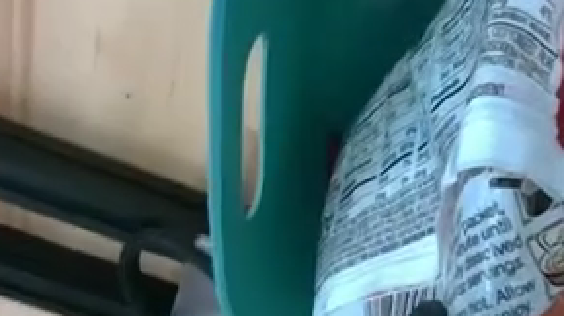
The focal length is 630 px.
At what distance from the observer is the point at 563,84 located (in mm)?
85

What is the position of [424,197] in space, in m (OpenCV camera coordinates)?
(0.025, 0.007, 0.110)

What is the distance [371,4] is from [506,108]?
10.8 centimetres

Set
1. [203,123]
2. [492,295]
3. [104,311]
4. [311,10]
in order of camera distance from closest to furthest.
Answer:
[492,295], [311,10], [203,123], [104,311]

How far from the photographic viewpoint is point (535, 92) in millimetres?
85

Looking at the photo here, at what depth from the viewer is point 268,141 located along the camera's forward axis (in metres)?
0.172

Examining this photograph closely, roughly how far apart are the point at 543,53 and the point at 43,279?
8.95 inches

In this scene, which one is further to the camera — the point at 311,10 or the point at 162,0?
the point at 162,0

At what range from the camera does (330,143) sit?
201 mm

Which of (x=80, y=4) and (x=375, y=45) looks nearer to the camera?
(x=375, y=45)

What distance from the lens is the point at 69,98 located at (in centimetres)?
23.7

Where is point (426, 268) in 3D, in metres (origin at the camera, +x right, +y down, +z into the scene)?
(0.024, 0.018, 0.101)

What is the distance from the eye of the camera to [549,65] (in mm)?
86

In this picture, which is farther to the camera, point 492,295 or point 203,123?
point 203,123

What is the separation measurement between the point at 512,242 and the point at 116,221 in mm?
183

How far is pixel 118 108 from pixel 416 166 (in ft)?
0.475

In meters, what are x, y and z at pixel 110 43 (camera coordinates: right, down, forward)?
(-0.054, -0.036, 0.222)

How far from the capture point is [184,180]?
24.7 cm

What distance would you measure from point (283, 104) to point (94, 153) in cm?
9.8

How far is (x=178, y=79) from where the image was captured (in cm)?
22.3

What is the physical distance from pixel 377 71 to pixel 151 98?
0.266ft

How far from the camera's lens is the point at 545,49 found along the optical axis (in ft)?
0.285

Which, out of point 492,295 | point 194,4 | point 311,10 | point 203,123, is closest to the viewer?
point 492,295
